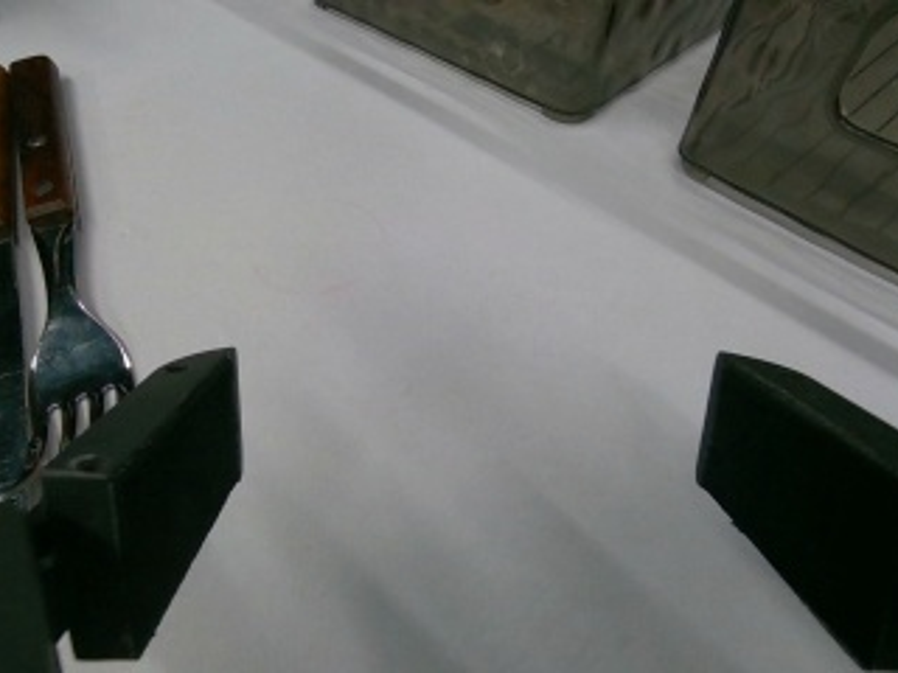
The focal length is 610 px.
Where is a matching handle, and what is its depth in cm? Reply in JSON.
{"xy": [49, 189], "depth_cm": 18.3}
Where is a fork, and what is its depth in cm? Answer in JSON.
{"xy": [79, 368], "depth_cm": 14.9}
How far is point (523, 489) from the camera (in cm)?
12.9
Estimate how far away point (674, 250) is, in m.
0.171
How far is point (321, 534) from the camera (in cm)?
12.5
